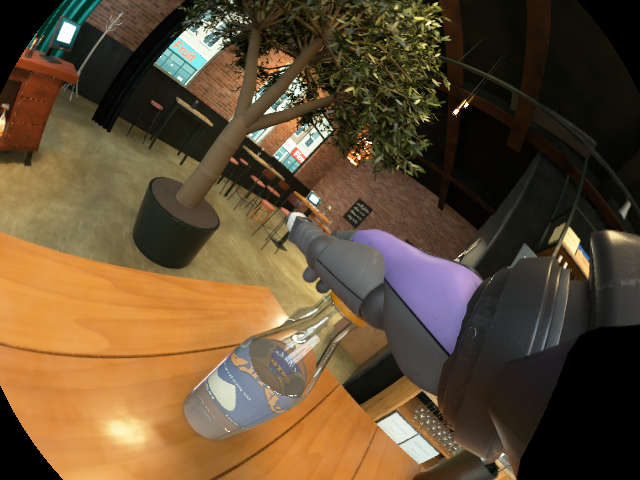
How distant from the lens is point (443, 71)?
2012 mm

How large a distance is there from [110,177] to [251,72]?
196.2 cm

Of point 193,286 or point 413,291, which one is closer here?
point 413,291

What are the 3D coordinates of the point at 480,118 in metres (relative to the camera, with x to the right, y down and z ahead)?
(2.471, -1.871, 2.215)

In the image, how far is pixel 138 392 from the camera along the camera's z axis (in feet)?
0.380

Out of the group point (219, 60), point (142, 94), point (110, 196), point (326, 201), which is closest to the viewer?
point (110, 196)

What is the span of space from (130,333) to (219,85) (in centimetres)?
543.2

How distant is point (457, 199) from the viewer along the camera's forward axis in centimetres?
502.0

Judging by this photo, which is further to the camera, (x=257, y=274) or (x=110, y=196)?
(x=257, y=274)

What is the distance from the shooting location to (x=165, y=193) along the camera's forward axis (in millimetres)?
1419

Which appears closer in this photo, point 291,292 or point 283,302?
point 283,302

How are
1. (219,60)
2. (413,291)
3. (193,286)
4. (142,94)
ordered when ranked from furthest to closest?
1. (219,60)
2. (142,94)
3. (193,286)
4. (413,291)

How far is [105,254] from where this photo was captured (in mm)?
1000

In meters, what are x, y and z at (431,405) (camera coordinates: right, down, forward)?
(1.078, 1.600, 1.403)

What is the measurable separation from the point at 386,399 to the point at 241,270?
7.095 feet

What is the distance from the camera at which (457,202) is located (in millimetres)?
5151

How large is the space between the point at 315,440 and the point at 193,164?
532.8 cm

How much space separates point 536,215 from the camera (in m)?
1.419

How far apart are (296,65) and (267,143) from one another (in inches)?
193.43

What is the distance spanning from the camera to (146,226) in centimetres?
129.3

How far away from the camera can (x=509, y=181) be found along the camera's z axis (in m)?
2.651

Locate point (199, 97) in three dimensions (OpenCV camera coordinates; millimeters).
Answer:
(-2732, -3231, 3491)

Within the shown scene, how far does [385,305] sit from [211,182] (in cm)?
184.6
